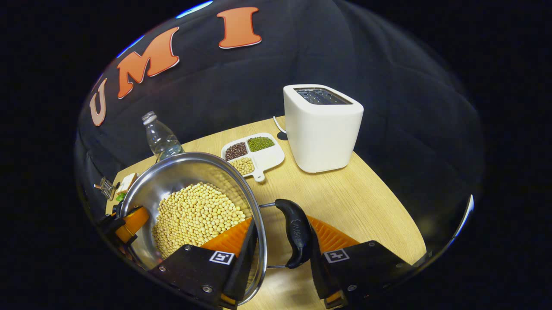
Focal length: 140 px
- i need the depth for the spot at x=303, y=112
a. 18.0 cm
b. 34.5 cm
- a
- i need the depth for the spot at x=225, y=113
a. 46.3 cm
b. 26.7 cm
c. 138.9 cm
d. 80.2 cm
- a
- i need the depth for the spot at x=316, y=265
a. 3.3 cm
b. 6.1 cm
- b
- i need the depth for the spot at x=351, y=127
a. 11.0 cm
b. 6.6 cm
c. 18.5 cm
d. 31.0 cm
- c
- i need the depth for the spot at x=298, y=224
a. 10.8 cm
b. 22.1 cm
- a
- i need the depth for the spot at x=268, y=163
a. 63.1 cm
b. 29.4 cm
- b
